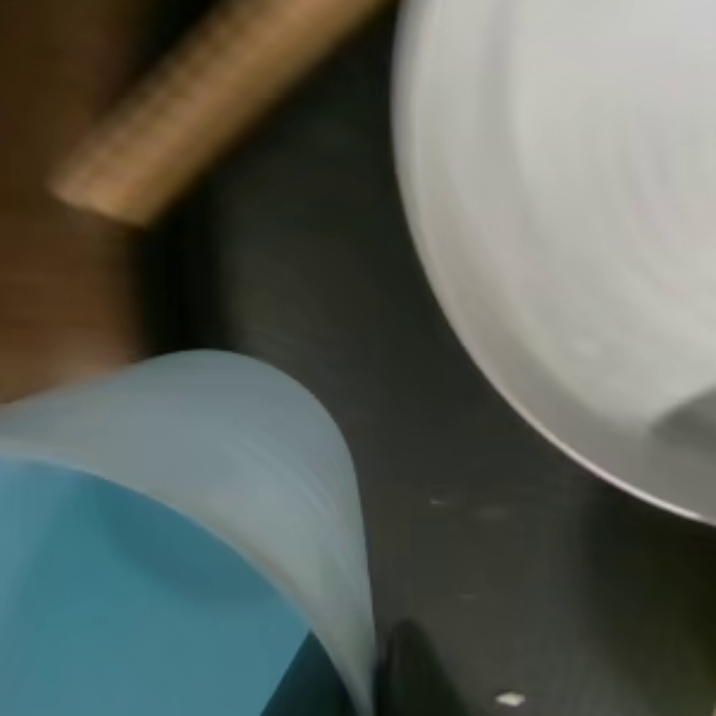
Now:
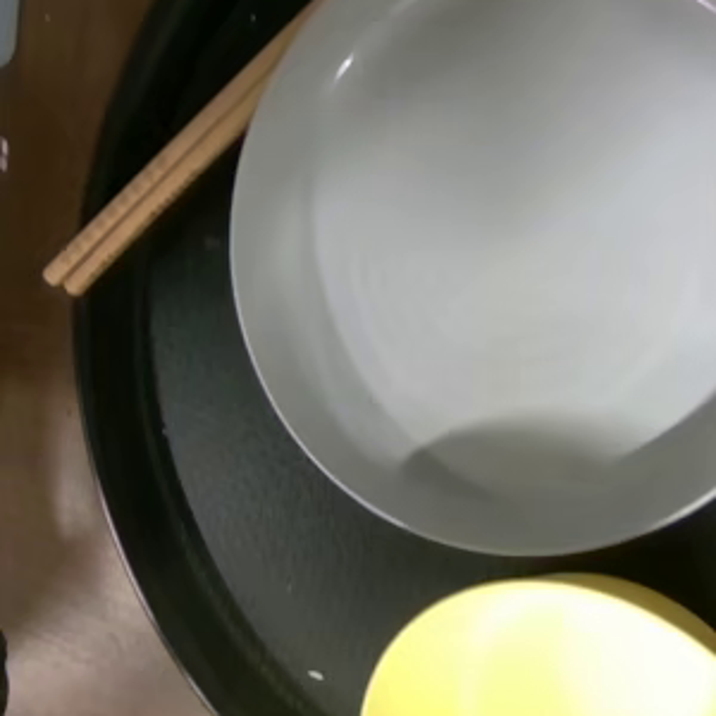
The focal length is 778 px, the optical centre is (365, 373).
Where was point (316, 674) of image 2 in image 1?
[510, 697]
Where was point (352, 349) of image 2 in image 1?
[573, 276]
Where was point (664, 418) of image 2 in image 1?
out of view
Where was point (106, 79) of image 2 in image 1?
out of view
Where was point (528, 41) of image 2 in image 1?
out of view
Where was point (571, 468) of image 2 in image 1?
out of view
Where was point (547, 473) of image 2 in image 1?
out of view
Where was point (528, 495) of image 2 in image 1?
out of view
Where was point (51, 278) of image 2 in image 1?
[82, 198]
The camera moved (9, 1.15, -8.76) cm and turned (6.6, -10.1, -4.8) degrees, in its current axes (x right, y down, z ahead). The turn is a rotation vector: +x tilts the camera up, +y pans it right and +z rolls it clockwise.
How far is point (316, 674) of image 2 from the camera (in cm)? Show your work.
Match in image 1: (510, 697)
Lens distortion: small
Corrected for the turn = (510, 697) rotated by (-6.6, 10.1, 4.8) degrees = (636, 846)
Disparity in x = 636 − 316 = 320 px
Pixels from centre = 636 − 365 = 271 px
Depth = (focal length × move right − pixels from centre × move ahead) / disparity = (778 × 9 − 271 × (-8.76)) / 320 = (7002 − (-2373.96)) / 320 = 9375.96 / 320 = 29.3 cm
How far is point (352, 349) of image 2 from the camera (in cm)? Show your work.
Match in image 1: (573, 276)
Lens distortion: small
Corrected for the turn = (573, 276) rotated by (-6.6, 10.1, 4.8) degrees = (731, 388)
Disparity in x = 731 − 352 = 379 px
Pixels from centre = 731 − 365 = 366 px
Depth = (focal length × move right − pixels from centre × move ahead) / disparity = (778 × 9 − 366 × (-8.76)) / 379 = (7002 − (-3206.16)) / 379 = 10208.16 / 379 = 26.9 cm
